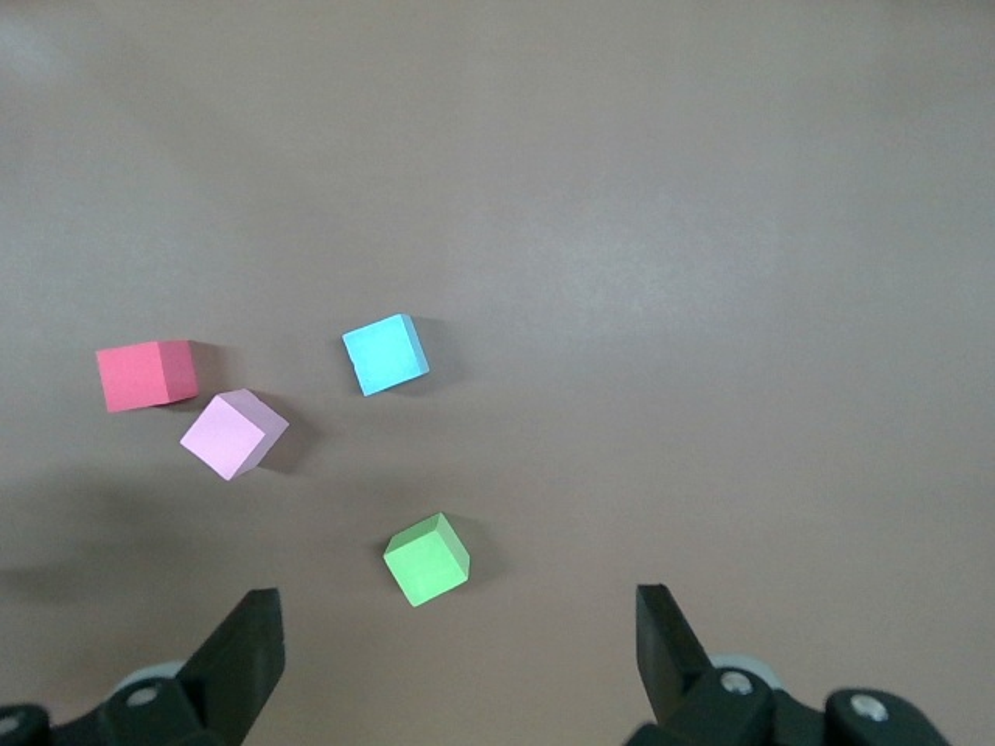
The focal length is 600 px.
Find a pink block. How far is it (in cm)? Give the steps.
Position in the image: (237, 428)
Endpoints: (208, 465), (259, 401)
Size in pixels = √((259 − 208)² + (465 − 401)²) = 82 px
Real size ≈ 7.7 cm
Distance = focal length × real size ÷ size in pixels = 600 × 7.7 ÷ 82 = 56.3 cm
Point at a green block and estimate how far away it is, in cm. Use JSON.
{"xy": [426, 558], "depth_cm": 57.3}
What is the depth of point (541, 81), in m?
0.599
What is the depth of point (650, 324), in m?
0.616
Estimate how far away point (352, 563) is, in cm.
63.7
